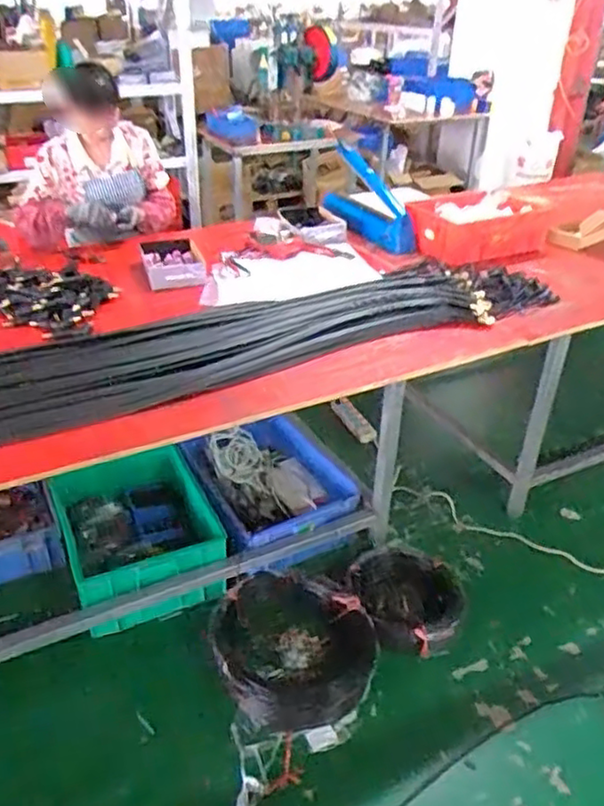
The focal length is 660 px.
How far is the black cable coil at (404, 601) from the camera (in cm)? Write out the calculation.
Edges: (365, 552), (429, 655)
Physical size ≈ 34.6 cm
Apparent size = √((429 − 365)² + (655 − 552)²) = 121 px
Distance from the camera = focal length × physical size ÷ apparent size = 660 × 34.6 ÷ 121 = 188.7 cm
